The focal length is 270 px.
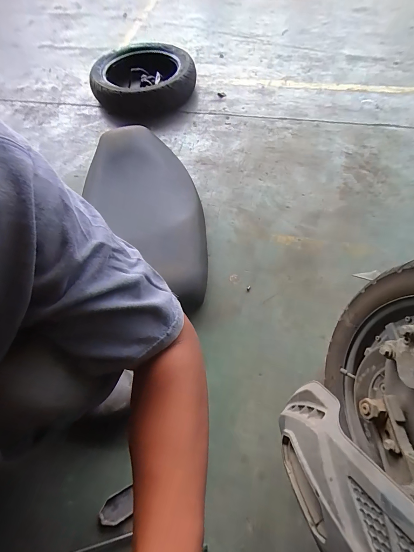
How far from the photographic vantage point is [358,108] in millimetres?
1053

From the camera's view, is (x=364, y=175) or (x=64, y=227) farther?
(x=364, y=175)

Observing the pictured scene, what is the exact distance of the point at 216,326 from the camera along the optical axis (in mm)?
671

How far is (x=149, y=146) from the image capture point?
82.5 cm

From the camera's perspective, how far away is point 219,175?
90.9 centimetres

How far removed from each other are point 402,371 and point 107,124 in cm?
124.6

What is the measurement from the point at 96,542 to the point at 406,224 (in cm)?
103.8

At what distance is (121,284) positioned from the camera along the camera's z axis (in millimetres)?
225

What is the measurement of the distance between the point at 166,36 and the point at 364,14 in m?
1.05

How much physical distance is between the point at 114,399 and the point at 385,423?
0.47 meters

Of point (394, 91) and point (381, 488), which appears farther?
point (394, 91)

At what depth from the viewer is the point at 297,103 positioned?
41.98 inches

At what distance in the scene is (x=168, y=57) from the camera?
115.2 cm

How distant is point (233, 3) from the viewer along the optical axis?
1553 mm

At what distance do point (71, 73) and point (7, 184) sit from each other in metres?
1.54

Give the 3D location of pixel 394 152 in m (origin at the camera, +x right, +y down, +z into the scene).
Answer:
(0.634, -0.416, 0.907)

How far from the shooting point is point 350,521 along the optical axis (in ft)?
0.94

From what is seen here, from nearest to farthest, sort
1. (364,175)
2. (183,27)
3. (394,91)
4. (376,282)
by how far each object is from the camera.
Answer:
(376,282) → (364,175) → (394,91) → (183,27)

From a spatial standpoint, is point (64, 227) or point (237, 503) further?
point (237, 503)

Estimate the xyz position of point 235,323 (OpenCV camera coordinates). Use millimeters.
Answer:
(72, 119, 678)

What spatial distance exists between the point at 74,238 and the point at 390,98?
134.7 centimetres

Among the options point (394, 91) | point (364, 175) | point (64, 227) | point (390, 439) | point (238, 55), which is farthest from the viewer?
point (238, 55)

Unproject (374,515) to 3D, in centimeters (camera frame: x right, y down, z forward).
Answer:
(16.9, 24.1, 27.1)
